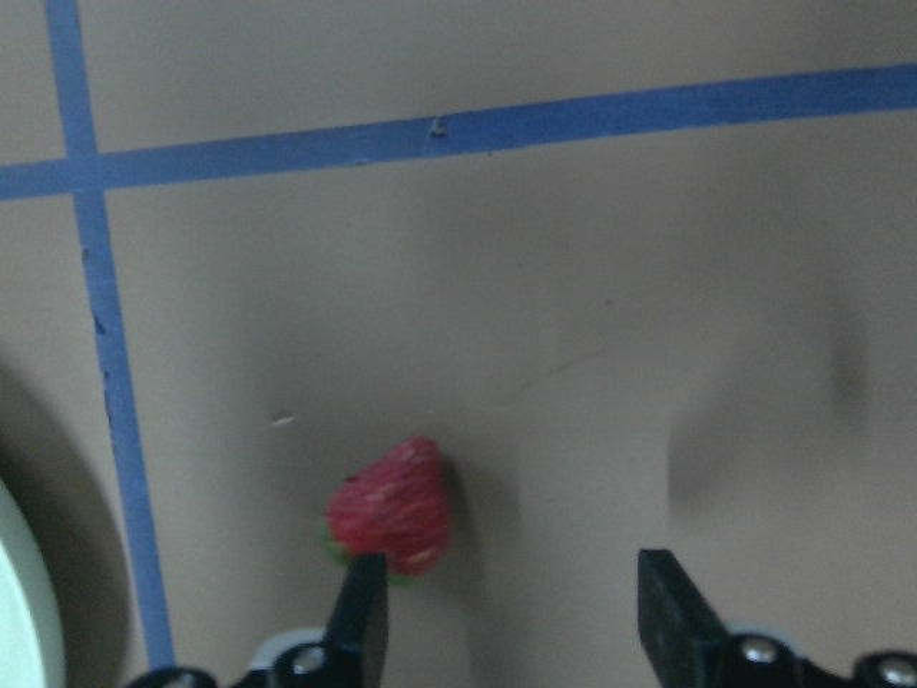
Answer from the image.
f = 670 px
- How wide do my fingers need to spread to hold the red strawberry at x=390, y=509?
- 32 millimetres
